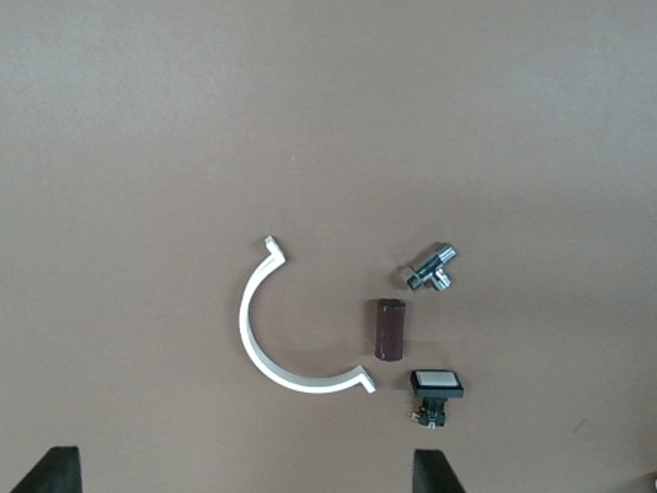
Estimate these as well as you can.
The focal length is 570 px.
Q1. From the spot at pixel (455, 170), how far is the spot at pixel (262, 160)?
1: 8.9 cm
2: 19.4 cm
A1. 2: 19.4 cm

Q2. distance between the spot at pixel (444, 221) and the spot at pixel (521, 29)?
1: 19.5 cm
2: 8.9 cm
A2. 1: 19.5 cm

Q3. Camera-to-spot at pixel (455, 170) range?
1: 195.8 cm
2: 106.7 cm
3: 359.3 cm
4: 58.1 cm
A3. 4: 58.1 cm

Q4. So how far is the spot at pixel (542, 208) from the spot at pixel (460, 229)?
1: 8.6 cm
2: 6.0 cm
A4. 1: 8.6 cm

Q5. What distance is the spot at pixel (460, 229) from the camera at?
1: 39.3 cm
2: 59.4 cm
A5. 2: 59.4 cm

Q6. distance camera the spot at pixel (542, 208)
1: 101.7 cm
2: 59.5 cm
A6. 2: 59.5 cm

